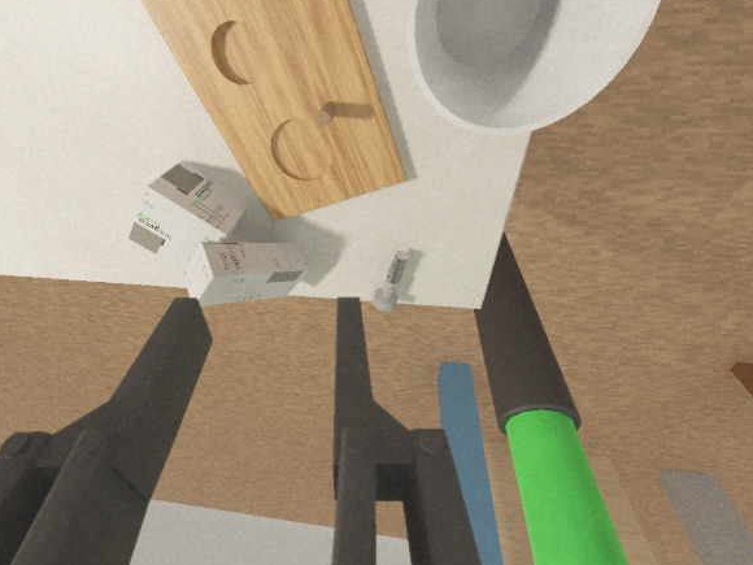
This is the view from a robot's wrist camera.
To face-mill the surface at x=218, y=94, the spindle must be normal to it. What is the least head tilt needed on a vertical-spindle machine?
Approx. 0 degrees
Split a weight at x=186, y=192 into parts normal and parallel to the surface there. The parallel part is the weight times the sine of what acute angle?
Approx. 90 degrees
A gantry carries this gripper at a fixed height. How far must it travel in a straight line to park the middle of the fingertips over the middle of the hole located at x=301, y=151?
Approx. 3.2 centimetres
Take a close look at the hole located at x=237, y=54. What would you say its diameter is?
Approx. 3.5 centimetres
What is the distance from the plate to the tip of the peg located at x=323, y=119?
Approx. 2.4 centimetres
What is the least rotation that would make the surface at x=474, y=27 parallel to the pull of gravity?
Approx. 90 degrees
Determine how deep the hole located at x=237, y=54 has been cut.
Approx. 0.7 centimetres
